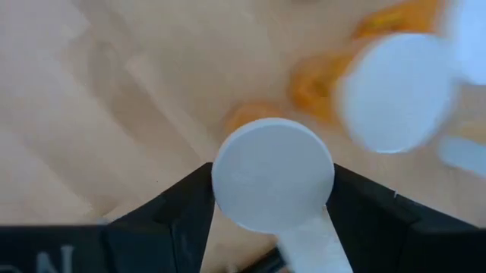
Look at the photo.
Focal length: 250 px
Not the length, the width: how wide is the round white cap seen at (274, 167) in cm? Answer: The true width of the round white cap seen at (274, 167) is 4.5cm.
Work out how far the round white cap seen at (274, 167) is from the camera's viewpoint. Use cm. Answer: The z-distance from the camera to the round white cap seen at (274, 167) is 8.7cm.
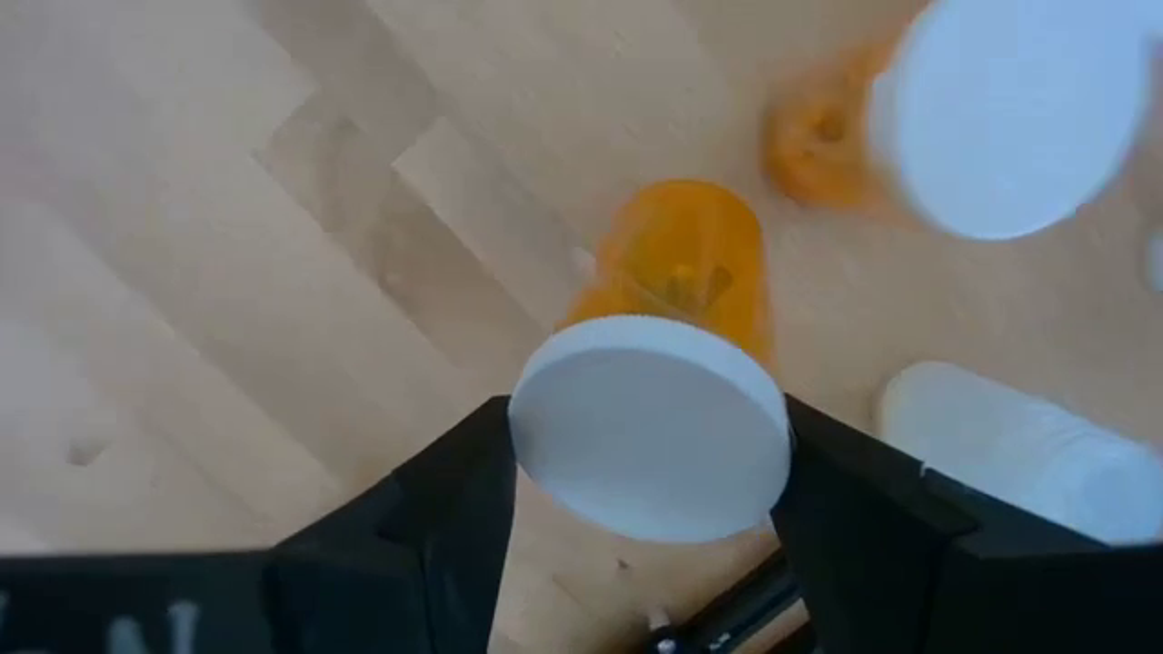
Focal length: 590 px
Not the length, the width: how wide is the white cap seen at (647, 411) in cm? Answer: The true width of the white cap seen at (647, 411) is 4.3cm.
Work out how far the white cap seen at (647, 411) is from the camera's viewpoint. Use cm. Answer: The z-distance from the camera to the white cap seen at (647, 411) is 8.5cm.
